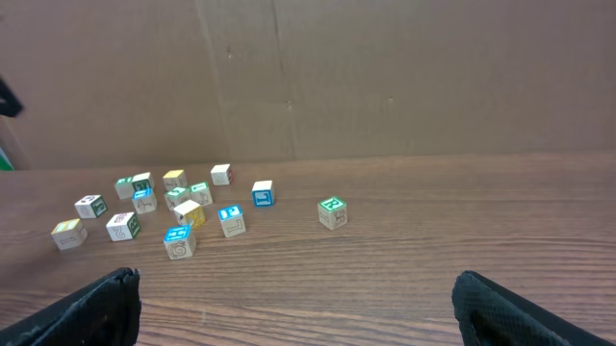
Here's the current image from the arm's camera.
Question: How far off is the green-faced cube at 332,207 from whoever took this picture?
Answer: 0.417 meters

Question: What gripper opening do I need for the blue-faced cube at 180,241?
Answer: 0.036 meters

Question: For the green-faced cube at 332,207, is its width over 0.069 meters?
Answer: no

